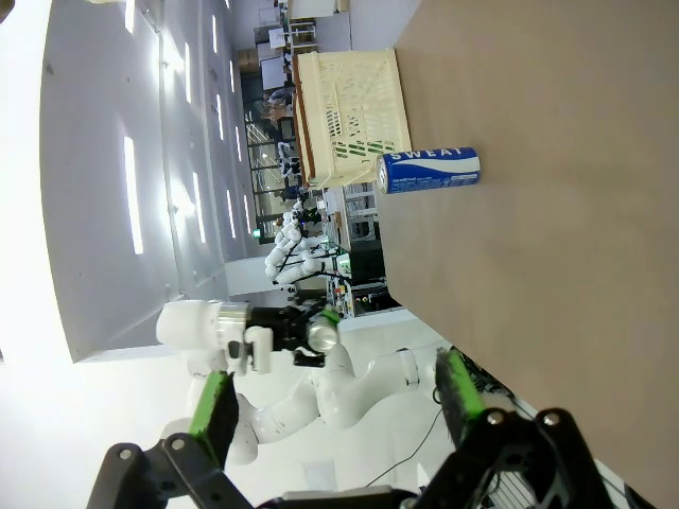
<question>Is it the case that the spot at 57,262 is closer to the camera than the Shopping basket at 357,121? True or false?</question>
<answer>false</answer>
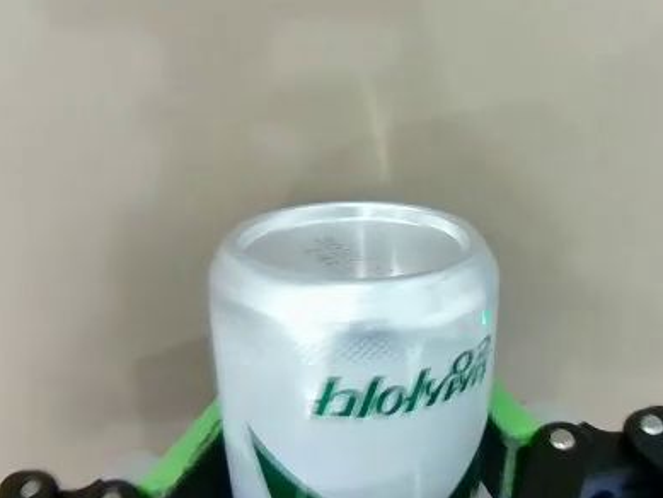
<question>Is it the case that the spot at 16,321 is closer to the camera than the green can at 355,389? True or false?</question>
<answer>false</answer>
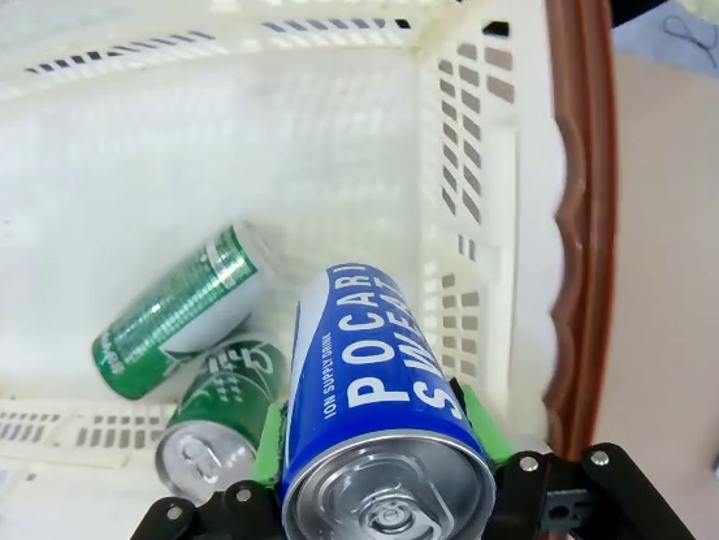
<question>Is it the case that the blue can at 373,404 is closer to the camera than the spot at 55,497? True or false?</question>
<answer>true</answer>
